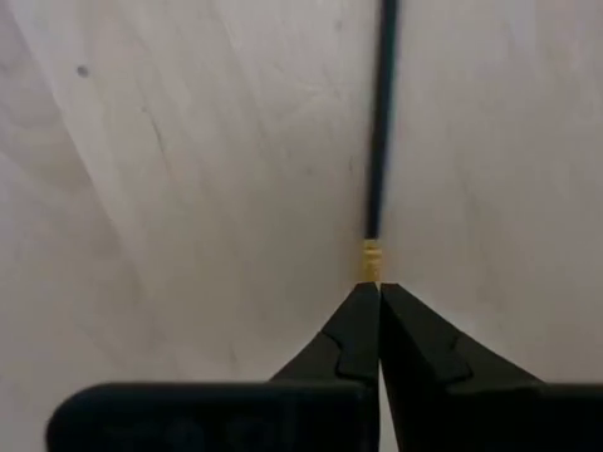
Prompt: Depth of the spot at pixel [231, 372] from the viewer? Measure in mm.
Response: Approximately 126mm

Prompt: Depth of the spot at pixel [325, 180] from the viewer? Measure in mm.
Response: Approximately 116mm

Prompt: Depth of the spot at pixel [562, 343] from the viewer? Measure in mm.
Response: Approximately 125mm

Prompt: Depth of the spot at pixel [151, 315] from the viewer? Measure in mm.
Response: Approximately 123mm

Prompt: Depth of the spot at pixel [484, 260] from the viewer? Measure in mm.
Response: Approximately 120mm

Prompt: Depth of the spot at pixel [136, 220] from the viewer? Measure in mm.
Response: Approximately 118mm

